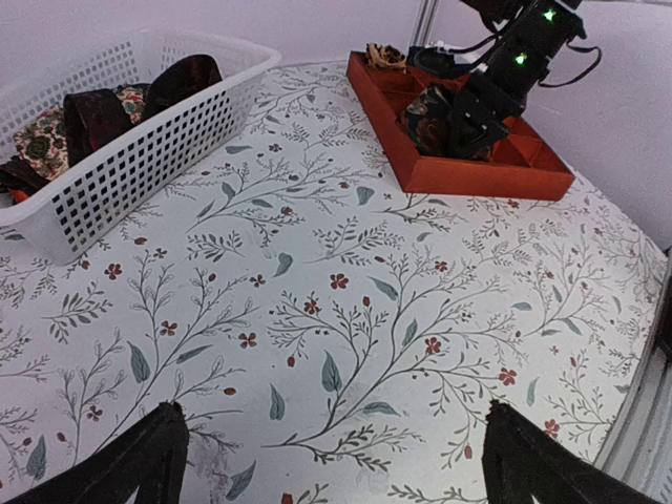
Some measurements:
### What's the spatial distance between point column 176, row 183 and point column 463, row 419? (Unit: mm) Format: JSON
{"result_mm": 349}

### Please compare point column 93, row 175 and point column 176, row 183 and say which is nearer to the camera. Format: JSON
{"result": "point column 93, row 175"}

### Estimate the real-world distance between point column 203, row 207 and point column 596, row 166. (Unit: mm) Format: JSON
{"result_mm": 697}

